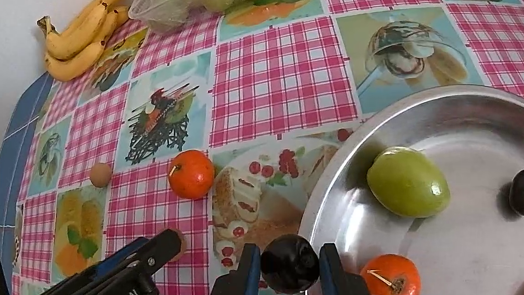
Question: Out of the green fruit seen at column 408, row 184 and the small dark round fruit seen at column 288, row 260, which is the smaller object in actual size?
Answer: The small dark round fruit

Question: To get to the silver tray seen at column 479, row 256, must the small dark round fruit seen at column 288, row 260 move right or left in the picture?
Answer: Right

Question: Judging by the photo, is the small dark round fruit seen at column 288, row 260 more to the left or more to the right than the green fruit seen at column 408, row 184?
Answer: Left

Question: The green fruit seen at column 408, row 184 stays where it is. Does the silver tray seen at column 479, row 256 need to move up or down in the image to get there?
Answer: Up

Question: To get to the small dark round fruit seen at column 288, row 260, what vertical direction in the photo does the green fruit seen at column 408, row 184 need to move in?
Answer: Down

